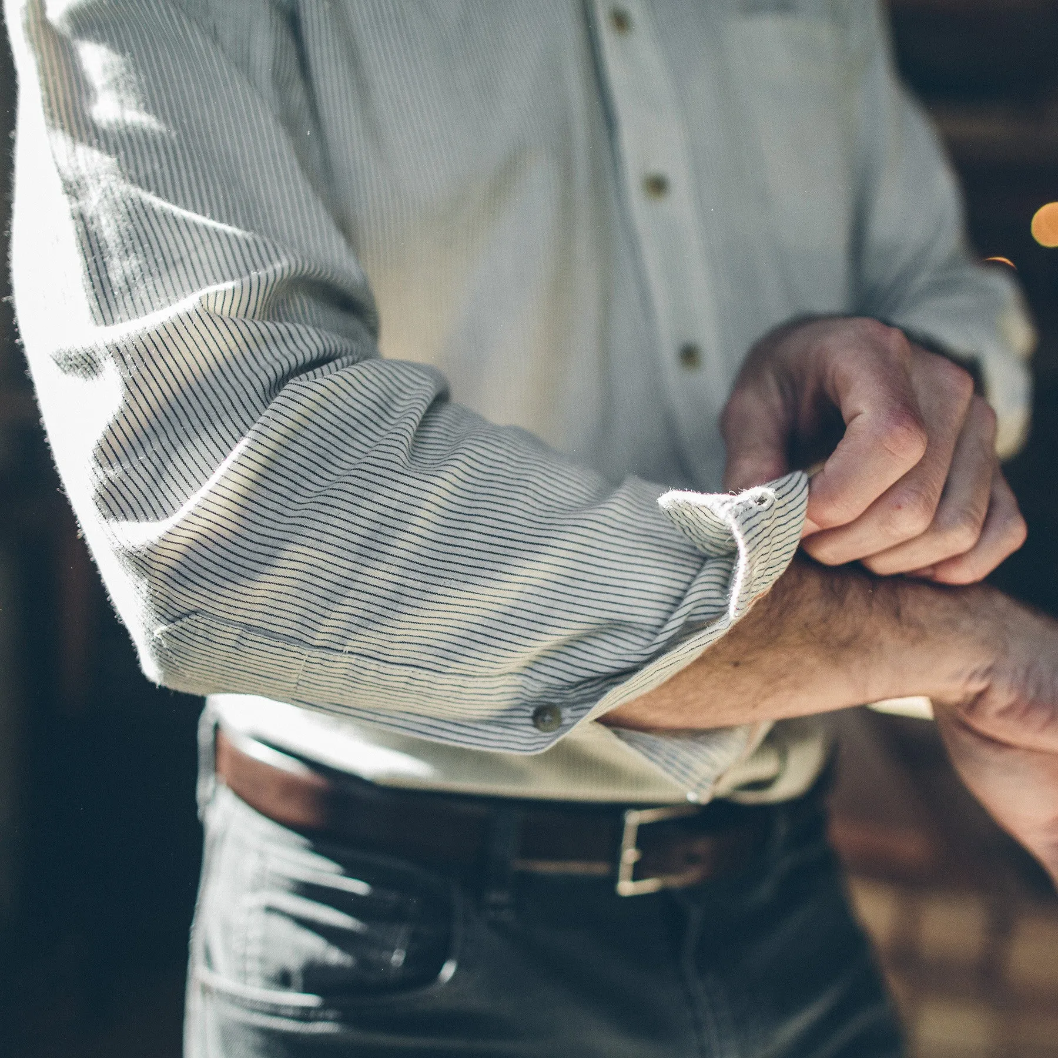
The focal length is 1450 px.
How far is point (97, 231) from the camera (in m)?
0.600
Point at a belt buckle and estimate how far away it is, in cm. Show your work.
Pixel: (636, 853)
Endpoints: (628, 895), (663, 805)
Apparent size = sqrt((663 - 628)^2 + (895 - 805)^2) = 97 px
True size: about 5.1 cm
Depth = focal length * true size / apparent size = 1450 * 5.1 / 97 = 76.2 cm
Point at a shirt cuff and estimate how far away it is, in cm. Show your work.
Pixel: (749, 579)
Endpoints: (670, 776), (759, 486)
Apparent size = sqrt((759 - 670)^2 + (776 - 486)^2) = 303 px
True size: about 12.6 cm
Depth = focal length * true size / apparent size = 1450 * 12.6 / 303 = 60.3 cm
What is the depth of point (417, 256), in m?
0.722
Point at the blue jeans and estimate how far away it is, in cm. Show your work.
Pixel: (524, 960)
Endpoints: (196, 944), (873, 970)
Apparent size = sqrt((873 - 196)^2 + (970 - 944)^2) = 677 px
True size: about 35.0 cm
Depth = focal length * true size / apparent size = 1450 * 35.0 / 677 = 75.0 cm
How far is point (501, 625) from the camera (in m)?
0.601
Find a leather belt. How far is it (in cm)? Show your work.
Pixel: (474, 824)
Endpoints: (220, 777), (749, 858)
Apparent size = sqrt((749 - 220)^2 + (858 - 777)^2) = 535 px
True size: about 27.7 cm
Depth = focal length * true size / apparent size = 1450 * 27.7 / 535 = 75.1 cm
